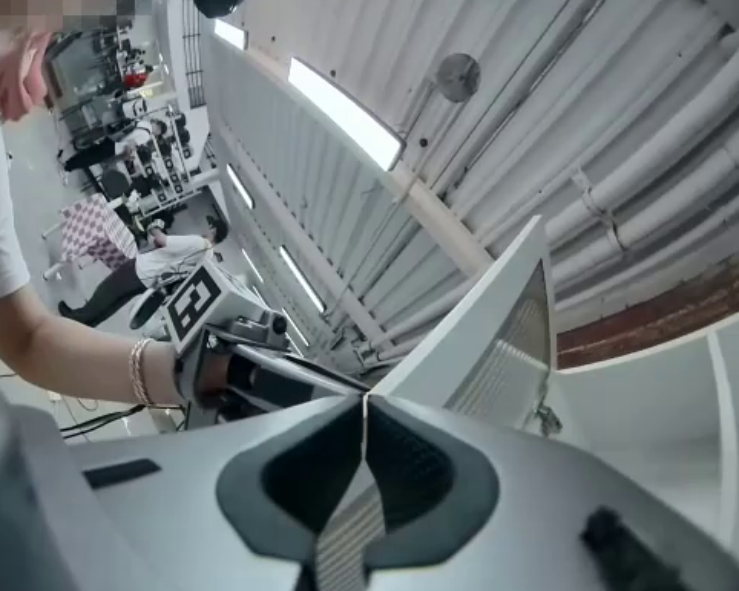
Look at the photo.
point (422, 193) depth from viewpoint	1.4 m
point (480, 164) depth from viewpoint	1.2 m
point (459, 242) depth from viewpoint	1.4 m
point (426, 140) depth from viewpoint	1.3 m
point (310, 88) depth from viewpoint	1.2 m
